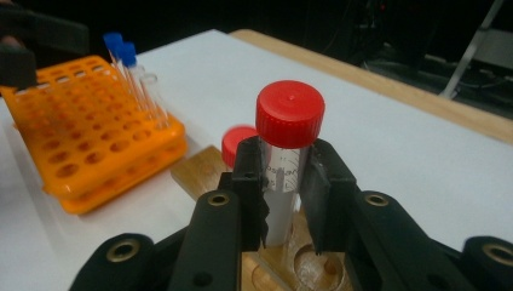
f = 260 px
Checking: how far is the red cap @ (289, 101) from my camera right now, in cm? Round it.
Approximately 7 cm.
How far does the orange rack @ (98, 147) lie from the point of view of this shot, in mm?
Close to 242 mm.
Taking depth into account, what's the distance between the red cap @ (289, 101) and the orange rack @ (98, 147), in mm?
It's about 233 mm.
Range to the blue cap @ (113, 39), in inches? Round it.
It's roughly 10 in from the lens.
